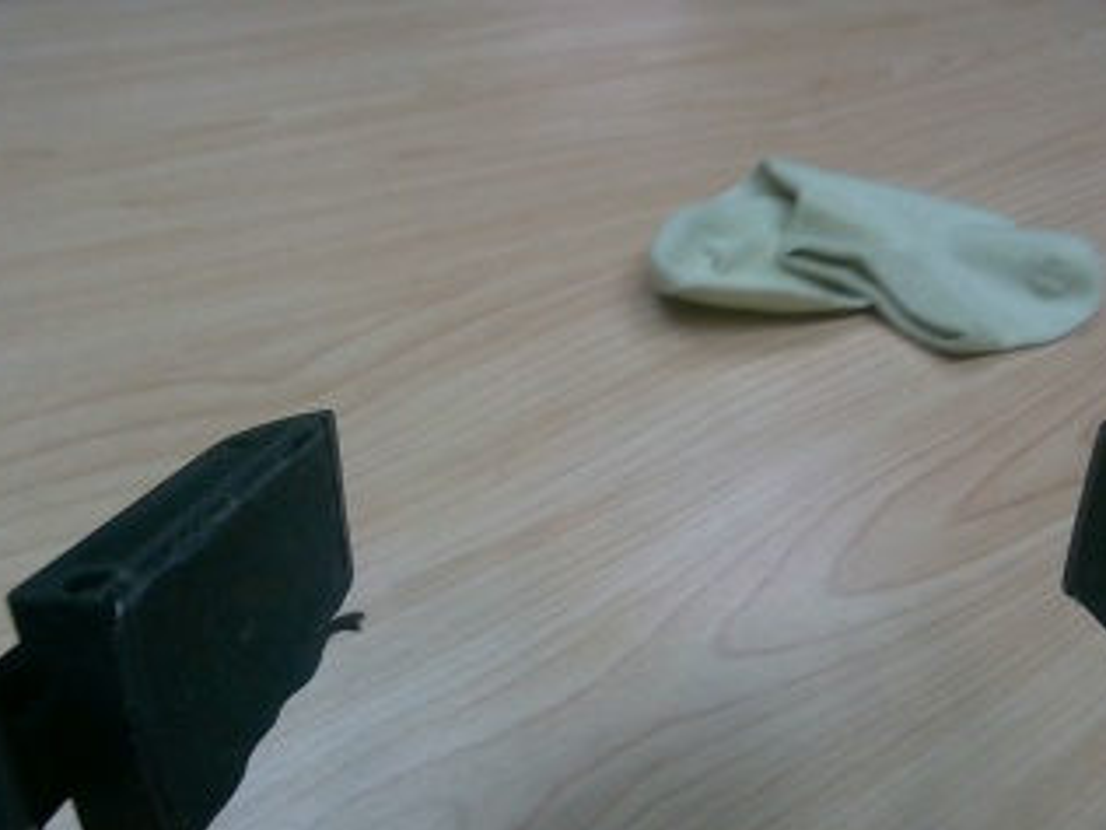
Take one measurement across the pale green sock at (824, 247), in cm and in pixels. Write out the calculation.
Physical size ≈ 13.3 cm
Edges: (669, 217), (1098, 301)
Size in the image = √((1098 − 669)² + (301 − 217)²) = 437 px
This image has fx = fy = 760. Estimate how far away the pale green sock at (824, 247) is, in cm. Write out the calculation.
Depth = focal length × physical size / size in the image = 760 × 13.3 / 437 = 23.1 cm
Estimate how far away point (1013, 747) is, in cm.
13.4
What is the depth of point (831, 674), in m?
0.142
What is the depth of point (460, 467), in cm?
17.4
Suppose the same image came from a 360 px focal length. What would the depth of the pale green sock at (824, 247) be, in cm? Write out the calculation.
Depth = focal length × physical size / size in the image = 360 × 13.3 / 437 = 11.0 cm
